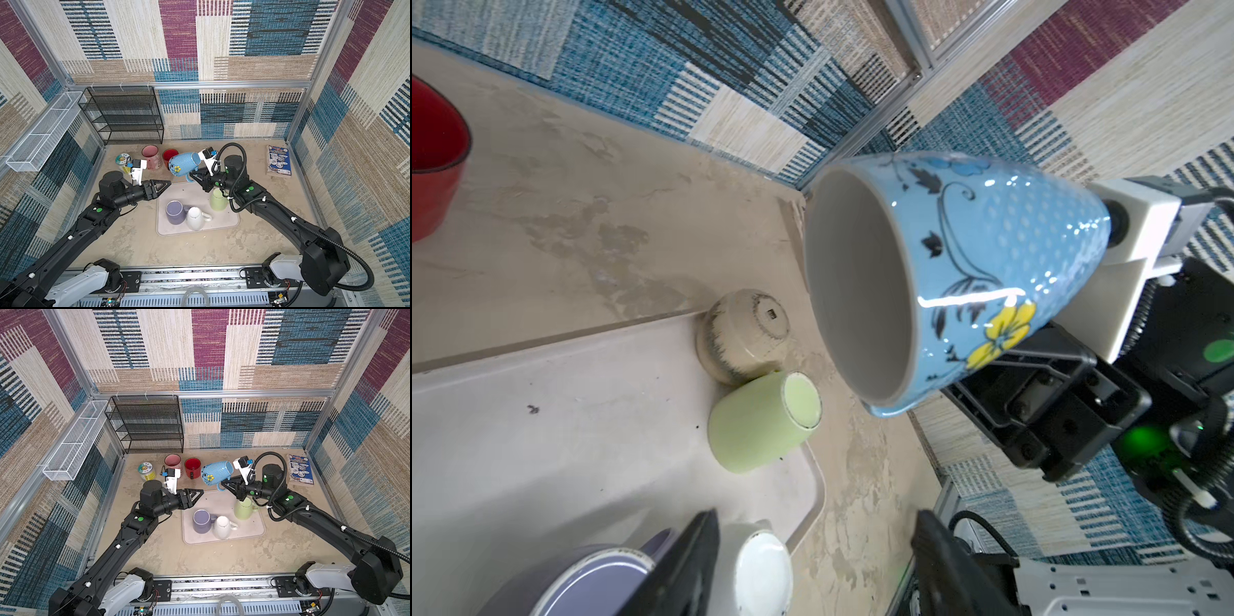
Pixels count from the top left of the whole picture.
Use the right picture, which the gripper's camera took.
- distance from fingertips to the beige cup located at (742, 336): 11 inches
